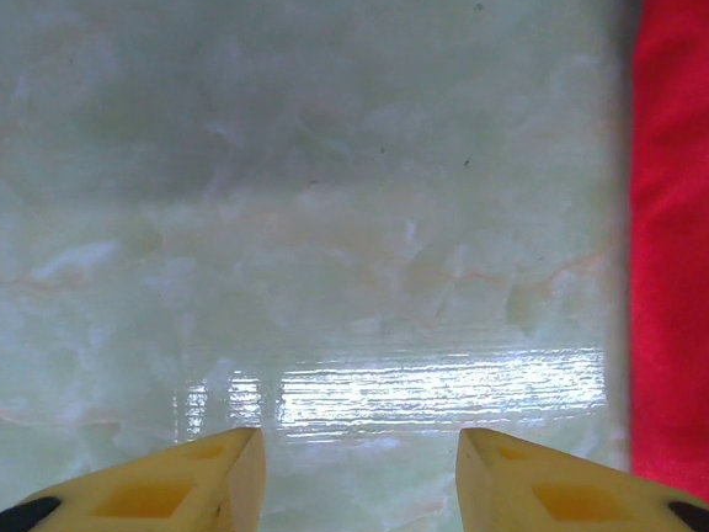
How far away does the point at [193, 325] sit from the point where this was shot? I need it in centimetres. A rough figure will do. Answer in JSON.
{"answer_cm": 17}
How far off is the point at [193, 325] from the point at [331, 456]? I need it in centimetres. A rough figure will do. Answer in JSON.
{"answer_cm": 7}
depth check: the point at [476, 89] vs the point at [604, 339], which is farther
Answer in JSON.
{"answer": "point at [604, 339]"}
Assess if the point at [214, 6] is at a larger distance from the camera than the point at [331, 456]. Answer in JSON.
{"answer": false}
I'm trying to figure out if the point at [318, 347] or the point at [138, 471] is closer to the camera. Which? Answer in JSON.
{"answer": "point at [138, 471]"}
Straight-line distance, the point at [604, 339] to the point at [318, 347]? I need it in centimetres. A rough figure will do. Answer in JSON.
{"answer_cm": 11}
